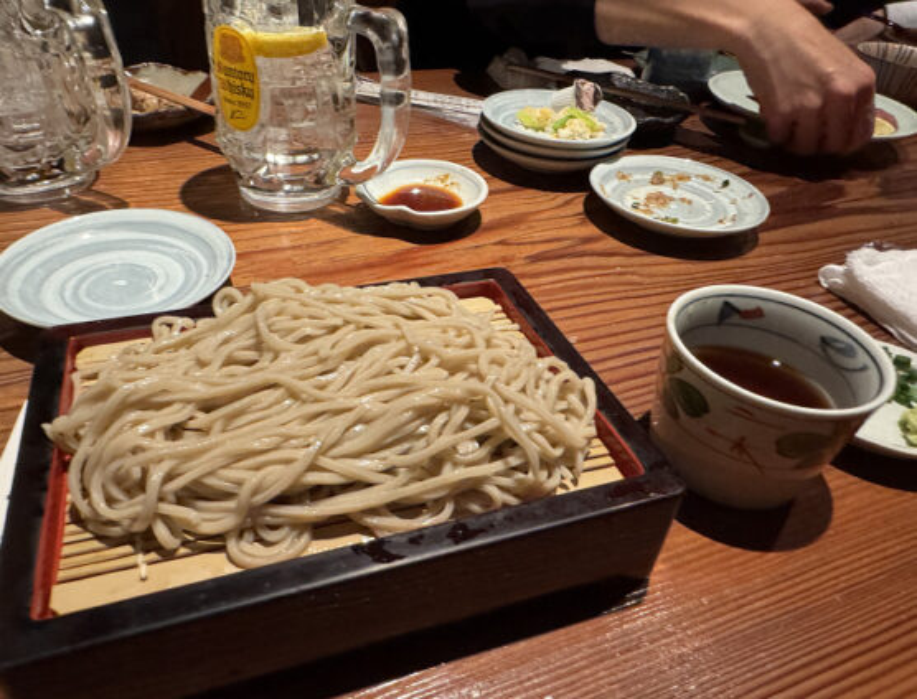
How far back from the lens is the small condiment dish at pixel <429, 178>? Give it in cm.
The small condiment dish at pixel <429, 178> sits about 46.1 centimeters away.
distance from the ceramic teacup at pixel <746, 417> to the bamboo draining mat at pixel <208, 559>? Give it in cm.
~17.2 centimeters
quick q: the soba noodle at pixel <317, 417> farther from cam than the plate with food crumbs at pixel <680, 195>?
nope
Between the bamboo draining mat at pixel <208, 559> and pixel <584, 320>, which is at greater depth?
pixel <584, 320>
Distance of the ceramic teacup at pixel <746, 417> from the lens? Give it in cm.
25.7 centimeters from the camera.
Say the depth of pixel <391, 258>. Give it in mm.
Its depth is about 407 millimeters.
